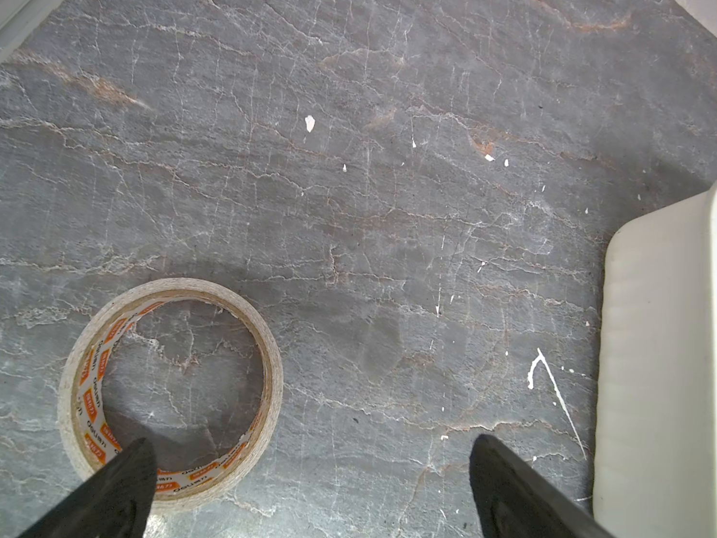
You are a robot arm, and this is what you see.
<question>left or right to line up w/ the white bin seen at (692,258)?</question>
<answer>Right.</answer>
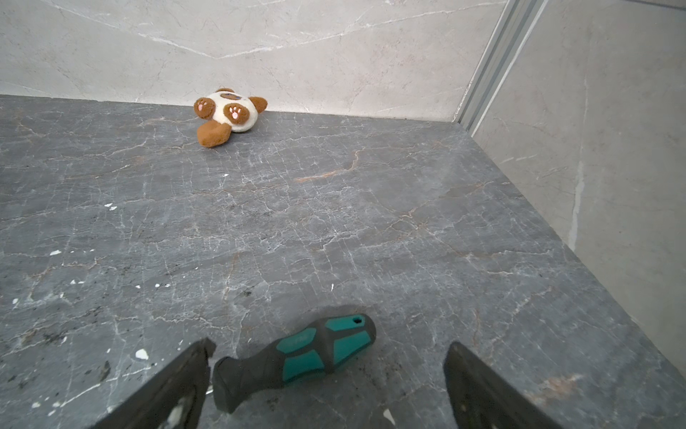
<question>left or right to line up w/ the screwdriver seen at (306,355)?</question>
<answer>Left.</answer>
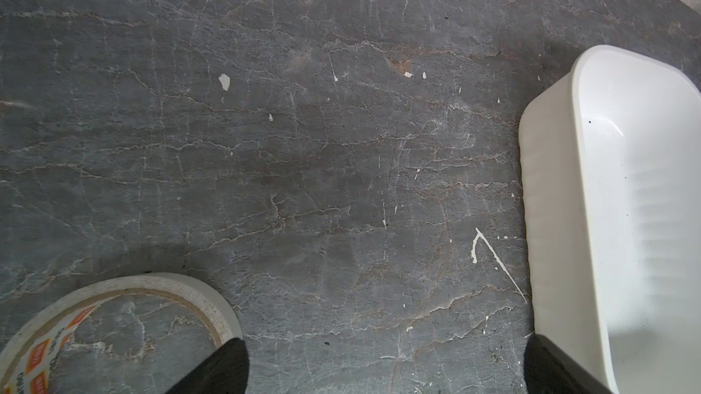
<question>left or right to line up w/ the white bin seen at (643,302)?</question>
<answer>Right.</answer>
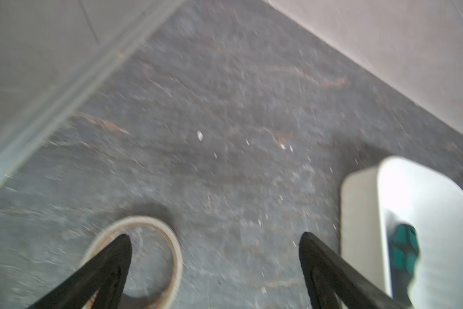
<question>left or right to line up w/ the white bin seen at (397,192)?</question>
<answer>Right.</answer>
